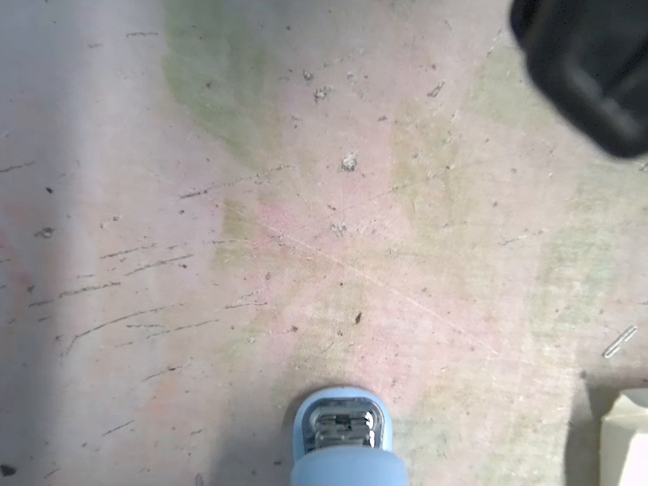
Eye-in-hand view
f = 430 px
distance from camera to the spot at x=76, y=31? About 13.2 cm.
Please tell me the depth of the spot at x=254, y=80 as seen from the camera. About 13.0 cm.
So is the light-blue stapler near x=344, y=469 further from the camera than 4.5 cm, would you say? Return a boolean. True
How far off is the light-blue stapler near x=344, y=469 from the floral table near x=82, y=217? About 9.8 cm.
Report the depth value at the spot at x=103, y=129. About 13.0 cm.
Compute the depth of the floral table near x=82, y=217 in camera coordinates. About 12.9 cm.
